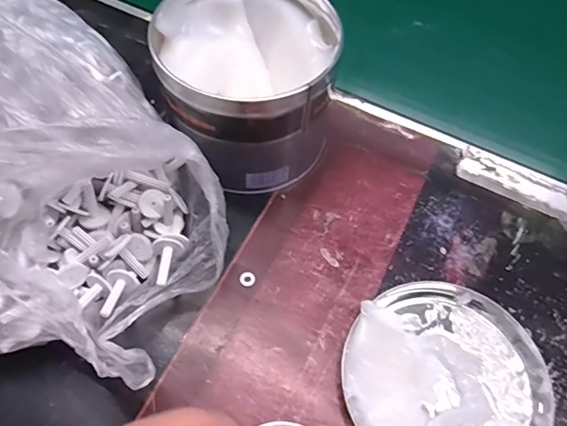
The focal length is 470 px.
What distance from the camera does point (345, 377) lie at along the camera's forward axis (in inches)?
11.42

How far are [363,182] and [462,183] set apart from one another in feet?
0.264

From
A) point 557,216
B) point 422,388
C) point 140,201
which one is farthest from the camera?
point 557,216

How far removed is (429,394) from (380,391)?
0.097 feet

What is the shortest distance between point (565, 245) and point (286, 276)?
216mm

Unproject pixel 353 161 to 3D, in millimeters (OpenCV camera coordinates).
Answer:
(58, -42, 390)

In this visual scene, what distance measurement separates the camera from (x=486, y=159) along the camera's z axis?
0.399 meters

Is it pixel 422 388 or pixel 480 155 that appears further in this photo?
pixel 480 155

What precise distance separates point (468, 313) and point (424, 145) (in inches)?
5.87

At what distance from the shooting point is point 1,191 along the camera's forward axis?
26.6 centimetres

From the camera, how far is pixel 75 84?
0.272m

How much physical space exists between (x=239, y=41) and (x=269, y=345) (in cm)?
22.7

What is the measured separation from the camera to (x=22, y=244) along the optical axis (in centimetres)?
28.4

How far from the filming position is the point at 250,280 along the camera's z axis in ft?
1.076

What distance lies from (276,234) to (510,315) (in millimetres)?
171

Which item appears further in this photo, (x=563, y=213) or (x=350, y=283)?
(x=563, y=213)

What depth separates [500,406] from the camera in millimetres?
297

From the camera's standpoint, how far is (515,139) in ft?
3.015

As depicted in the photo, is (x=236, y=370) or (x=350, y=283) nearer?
(x=236, y=370)

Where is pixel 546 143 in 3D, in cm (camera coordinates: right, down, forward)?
(51.4, -13.4, 93.3)

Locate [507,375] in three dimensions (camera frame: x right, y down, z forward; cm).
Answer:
(14.7, 10.7, 30.6)

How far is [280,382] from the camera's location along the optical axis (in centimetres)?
29.6

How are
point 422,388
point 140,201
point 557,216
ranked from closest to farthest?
point 422,388
point 140,201
point 557,216
